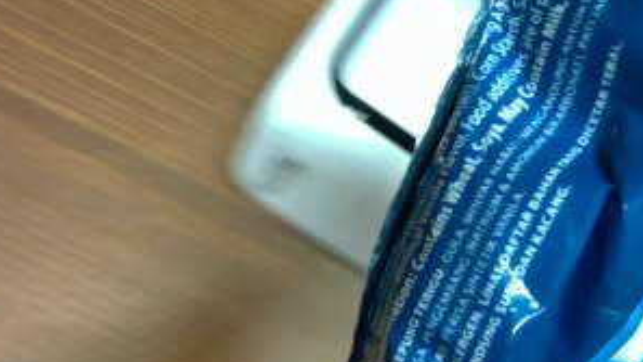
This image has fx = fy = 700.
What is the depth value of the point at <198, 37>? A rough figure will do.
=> About 31 centimeters.
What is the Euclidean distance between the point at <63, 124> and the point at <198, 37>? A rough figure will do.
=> About 7 centimeters.
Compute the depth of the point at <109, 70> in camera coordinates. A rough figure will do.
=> About 30 centimeters.
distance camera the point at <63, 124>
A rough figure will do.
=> About 28 centimeters.
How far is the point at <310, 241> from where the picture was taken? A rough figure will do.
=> About 29 centimeters.
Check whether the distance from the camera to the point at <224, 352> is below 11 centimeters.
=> No.
